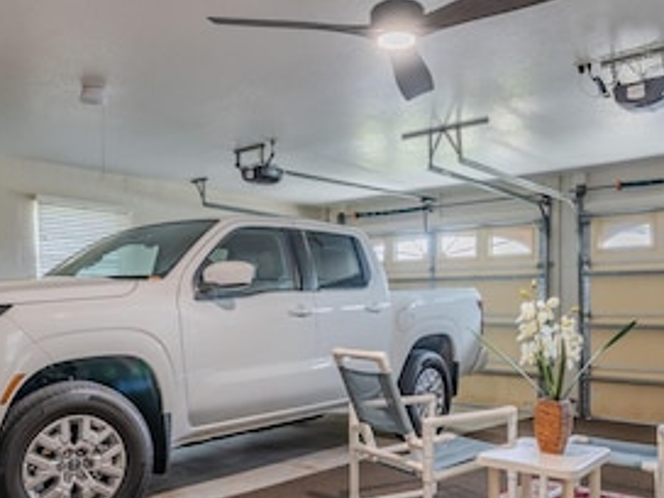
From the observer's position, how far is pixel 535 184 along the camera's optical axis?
7718 millimetres

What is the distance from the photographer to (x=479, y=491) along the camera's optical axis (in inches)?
162

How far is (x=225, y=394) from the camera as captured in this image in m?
3.88

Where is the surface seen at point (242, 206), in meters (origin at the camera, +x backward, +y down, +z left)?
(-8.97, -0.57, 1.30)

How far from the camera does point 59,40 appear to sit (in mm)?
3659

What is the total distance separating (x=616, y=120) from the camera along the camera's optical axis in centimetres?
572

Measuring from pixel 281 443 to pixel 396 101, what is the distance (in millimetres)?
3021

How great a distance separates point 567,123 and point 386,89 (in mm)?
1930

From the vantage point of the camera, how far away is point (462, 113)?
5.46 meters

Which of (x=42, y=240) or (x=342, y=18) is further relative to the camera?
(x=42, y=240)

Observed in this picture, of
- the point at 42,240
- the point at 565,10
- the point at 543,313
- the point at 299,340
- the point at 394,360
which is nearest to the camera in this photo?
the point at 543,313

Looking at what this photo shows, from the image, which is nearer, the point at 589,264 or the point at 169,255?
the point at 169,255

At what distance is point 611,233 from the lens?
757cm

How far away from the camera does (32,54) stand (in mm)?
3849

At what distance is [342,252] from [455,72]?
152cm

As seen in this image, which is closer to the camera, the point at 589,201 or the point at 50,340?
the point at 50,340

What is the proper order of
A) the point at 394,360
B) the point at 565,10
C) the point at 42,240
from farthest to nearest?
the point at 42,240 → the point at 394,360 → the point at 565,10

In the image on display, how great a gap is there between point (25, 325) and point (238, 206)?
5.94 m

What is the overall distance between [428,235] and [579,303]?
2.28 m

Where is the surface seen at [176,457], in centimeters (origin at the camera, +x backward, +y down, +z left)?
(-493, 170, 127)

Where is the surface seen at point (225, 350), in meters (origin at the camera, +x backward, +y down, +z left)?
(-3.90, 0.65, 0.68)

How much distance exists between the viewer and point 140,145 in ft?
19.9

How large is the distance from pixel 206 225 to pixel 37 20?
150cm
